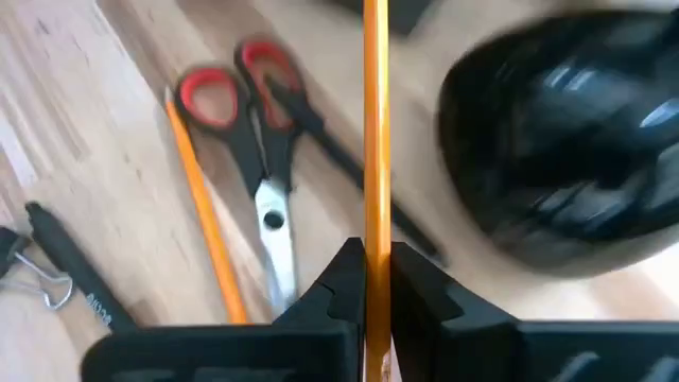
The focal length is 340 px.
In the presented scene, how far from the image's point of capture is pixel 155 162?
194 millimetres

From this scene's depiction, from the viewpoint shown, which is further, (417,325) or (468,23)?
(468,23)

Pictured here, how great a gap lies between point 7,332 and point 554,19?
0.926 ft

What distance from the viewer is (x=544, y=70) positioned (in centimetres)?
12.8

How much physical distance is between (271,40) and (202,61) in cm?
4.6

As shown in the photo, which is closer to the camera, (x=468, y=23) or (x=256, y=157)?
(x=256, y=157)

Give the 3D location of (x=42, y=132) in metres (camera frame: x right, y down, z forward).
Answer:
(-0.179, -0.035, 0.200)

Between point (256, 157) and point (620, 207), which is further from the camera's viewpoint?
point (256, 157)

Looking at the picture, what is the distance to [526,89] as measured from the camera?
130 millimetres

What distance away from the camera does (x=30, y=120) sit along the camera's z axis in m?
0.202

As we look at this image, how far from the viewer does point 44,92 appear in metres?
0.208

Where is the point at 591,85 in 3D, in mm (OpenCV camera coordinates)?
(87, -37, 121)

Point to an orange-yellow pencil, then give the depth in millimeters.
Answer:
(376, 126), 89 millimeters

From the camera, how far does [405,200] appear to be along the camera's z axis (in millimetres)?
189

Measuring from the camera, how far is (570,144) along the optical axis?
0.129m

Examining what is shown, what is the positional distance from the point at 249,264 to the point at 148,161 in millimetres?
86

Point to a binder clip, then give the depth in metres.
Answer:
(16, 268), 0.175 metres

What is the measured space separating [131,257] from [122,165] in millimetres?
54

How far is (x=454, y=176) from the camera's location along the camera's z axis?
6.23 inches
